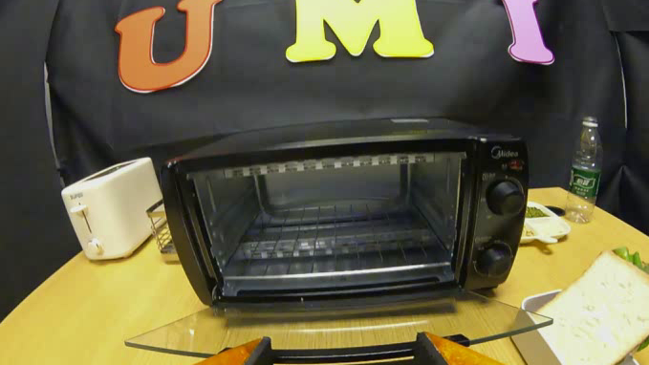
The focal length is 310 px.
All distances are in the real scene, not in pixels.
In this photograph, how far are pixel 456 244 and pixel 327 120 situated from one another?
0.431 m

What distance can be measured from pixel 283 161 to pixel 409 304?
200 mm

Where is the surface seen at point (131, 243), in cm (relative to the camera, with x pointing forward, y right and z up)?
(42.8, -32.6, -10.2)

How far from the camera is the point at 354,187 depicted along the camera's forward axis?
1.483ft

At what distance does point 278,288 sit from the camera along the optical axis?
0.895ft

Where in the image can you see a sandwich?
(615, 312)

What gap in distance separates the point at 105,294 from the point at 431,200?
1.481ft

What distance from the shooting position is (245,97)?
0.604 meters

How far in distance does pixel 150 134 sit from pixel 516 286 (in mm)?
742

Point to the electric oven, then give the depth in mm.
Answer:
(352, 203), 449 mm

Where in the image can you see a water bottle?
(583, 170)

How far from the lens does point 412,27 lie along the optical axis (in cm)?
58.4

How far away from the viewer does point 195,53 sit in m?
0.583

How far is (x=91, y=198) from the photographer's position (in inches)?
14.74

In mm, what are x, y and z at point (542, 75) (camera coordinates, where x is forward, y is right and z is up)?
(574, 526, 327)

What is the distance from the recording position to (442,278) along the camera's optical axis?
261 millimetres

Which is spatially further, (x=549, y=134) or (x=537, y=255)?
(x=549, y=134)

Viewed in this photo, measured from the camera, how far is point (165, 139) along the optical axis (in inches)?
24.02

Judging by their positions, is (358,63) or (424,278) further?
(358,63)

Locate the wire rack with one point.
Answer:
(335,246)

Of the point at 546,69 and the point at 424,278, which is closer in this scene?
the point at 424,278
